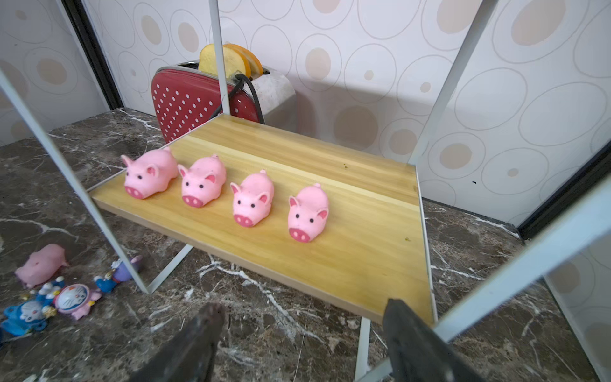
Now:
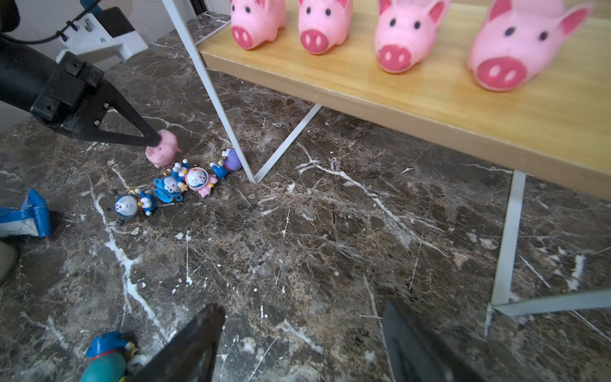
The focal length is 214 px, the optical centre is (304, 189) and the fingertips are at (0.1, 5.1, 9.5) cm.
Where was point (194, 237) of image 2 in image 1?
[53, 377]
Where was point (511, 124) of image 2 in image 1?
[305, 266]
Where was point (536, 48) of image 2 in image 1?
[310, 225]
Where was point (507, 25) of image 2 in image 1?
[296, 212]
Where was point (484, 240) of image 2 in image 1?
[350, 322]
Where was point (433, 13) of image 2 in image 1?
[262, 199]
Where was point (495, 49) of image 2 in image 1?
[294, 223]
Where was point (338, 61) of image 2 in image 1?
[211, 213]
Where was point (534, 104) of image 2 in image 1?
[319, 251]
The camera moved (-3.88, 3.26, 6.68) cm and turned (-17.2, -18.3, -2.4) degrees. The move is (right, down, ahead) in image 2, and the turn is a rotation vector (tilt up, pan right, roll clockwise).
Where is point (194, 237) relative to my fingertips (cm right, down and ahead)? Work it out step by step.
Match in image 1: (53, 377)
Lens distortion: small, but non-square pixels can throw off triangulation
Depth by eye ≈ 26.0 cm
Right of the camera ≈ -13.5 cm
Down from the camera ≈ 5.5 cm
Offset = (right, down, depth) - fingertips = (-13.5, 5.5, 26.0) - (0.1, 5.1, 9.5) = (-13.6, 0.4, 16.5) cm
Between the fingers? no
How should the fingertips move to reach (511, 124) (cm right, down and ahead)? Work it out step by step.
Match in image 1: (305, 266)
Lens distortion: small
Without the rotation = (305, 266) rotated by (17.2, 18.3, 2.4) degrees = (372, 202)
Shift in x = 372 - 511 = -139 px
Pixels from centre = 372 - 304 = 68 px
Depth = (focal length · move right - pixels from centre · move ahead) / shift = (214 · (-3.88) - 68 · 6.68) / (-139) = (-830.32 - 454.24) / (-139) = -1284.56 / (-139) = 9.2 cm
Right of the camera ≈ 8.9 cm
Down from the camera ≈ -2.6 cm
Offset = (right, down, depth) - fingertips = (8.9, -2.6, 9.2) - (0.1, 5.1, 9.5) = (8.8, -7.7, -0.3) cm
Between the fingers? no
